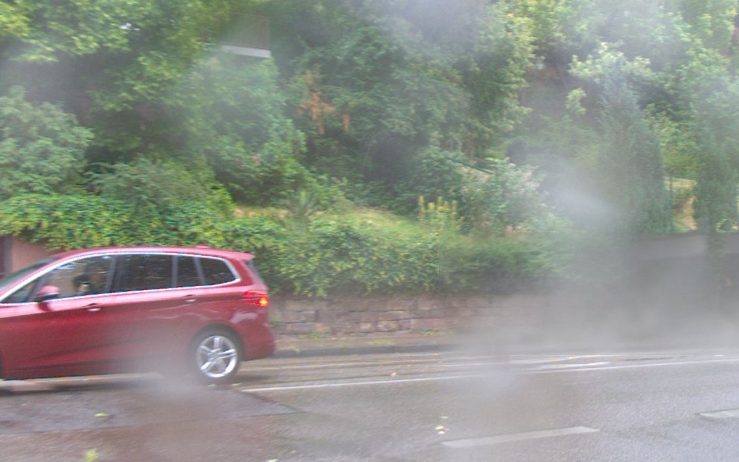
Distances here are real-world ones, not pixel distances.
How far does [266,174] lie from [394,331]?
5.13 m

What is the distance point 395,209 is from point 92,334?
55.1ft

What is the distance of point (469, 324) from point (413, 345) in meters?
3.54

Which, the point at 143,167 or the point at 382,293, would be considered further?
the point at 382,293

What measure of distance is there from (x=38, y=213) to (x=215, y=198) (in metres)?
3.61

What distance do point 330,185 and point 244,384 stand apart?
1494cm

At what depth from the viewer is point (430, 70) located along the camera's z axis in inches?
1101

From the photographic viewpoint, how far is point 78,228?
19.2 meters

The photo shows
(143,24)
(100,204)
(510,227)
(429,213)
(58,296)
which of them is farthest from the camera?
(429,213)

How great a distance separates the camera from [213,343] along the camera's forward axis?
12743 millimetres

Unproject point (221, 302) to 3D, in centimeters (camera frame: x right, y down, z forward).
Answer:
(-176, 82, 1258)

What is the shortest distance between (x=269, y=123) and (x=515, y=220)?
6345 millimetres

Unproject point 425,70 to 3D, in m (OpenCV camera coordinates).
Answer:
(1.49, -4.06, 27.98)

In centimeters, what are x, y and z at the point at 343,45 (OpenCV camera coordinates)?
(-69, -478, 2858)

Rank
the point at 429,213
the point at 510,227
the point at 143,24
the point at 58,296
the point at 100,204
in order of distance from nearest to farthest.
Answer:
the point at 58,296
the point at 100,204
the point at 143,24
the point at 510,227
the point at 429,213

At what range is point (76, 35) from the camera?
20.8 m

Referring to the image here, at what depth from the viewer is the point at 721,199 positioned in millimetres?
28270

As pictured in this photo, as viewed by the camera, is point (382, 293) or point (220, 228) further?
point (382, 293)

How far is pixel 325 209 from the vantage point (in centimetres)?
2597

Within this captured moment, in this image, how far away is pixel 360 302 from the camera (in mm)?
22164

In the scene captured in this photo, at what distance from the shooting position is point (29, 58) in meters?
20.3

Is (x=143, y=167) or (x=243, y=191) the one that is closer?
(x=143, y=167)

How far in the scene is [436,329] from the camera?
2302 centimetres
